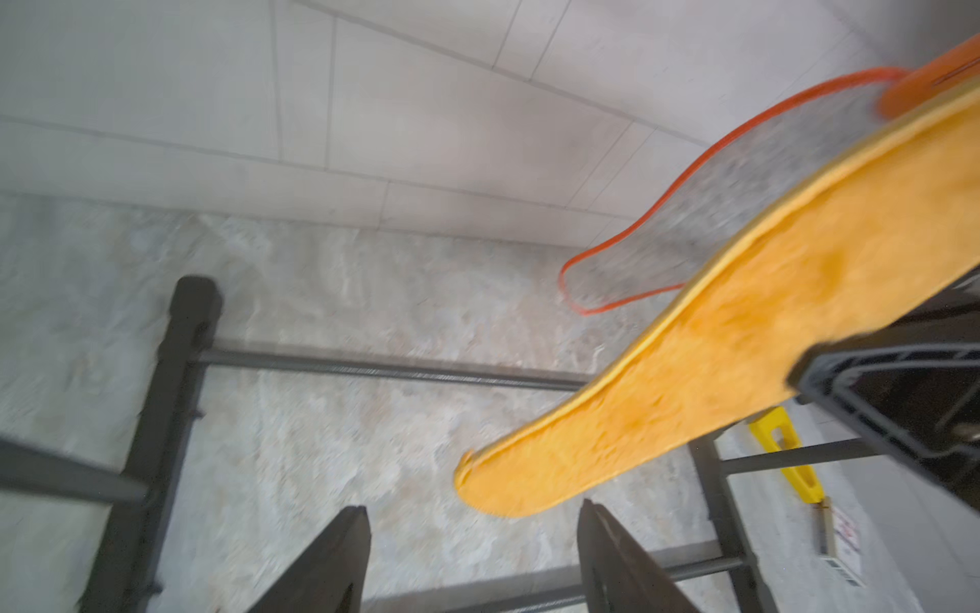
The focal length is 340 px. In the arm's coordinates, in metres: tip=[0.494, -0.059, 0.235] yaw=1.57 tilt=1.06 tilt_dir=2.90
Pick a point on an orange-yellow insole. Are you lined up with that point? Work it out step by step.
Orange-yellow insole: at (869, 237)
Going straight down, the gripper lands at: (365, 534)
Offset right in the image ≈ 0.105 m
Offset up in the image ≈ 0.072 m
Image right, in the arm's axes = (cos(yaw), sin(yaw)) = (cos(1.57), sin(1.57)) = (0.001, 1.000)
Image up, in the arm's axes = (-sin(yaw), cos(yaw)) = (-1.000, 0.001)
Move = offset right · image right + offset up · image up = 0.105 · (0.001, 1.000) + 0.072 · (-1.000, 0.001) = (-0.072, 0.105) m
New position = tip + move = (0.494, -0.059) + (-0.072, 0.105) = (0.422, 0.046) m
Length of the move = √((-0.072)² + 0.105²) = 0.127 m
Lined up (within 0.02 m)? 0.127 ≥ 0.02, so no
